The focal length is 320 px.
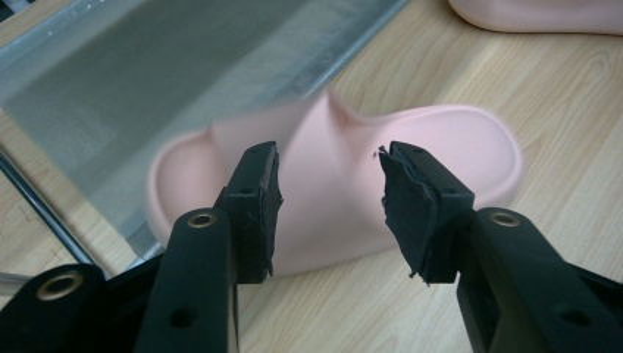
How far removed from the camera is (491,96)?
269 millimetres

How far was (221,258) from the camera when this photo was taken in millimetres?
64

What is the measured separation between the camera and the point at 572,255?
218 millimetres

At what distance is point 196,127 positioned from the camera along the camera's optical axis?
0.267m

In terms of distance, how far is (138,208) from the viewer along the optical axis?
0.796 ft

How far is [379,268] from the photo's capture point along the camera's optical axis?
220 millimetres

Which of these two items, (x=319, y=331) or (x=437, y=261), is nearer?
(x=437, y=261)

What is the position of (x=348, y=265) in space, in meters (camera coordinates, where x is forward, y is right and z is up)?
(0.221, 0.027, -0.062)

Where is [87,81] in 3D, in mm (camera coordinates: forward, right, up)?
(289, -204, 86)

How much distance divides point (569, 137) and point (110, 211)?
365 millimetres

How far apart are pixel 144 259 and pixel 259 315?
0.088 metres

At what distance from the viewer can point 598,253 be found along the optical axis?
0.218m

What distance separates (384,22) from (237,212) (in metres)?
0.283

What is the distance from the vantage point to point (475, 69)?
0.280 meters

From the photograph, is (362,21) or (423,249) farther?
(362,21)

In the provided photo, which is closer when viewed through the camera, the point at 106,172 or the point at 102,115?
the point at 106,172

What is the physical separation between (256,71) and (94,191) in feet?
0.544

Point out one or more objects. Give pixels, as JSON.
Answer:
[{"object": "slipper", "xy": [331, 183]}]
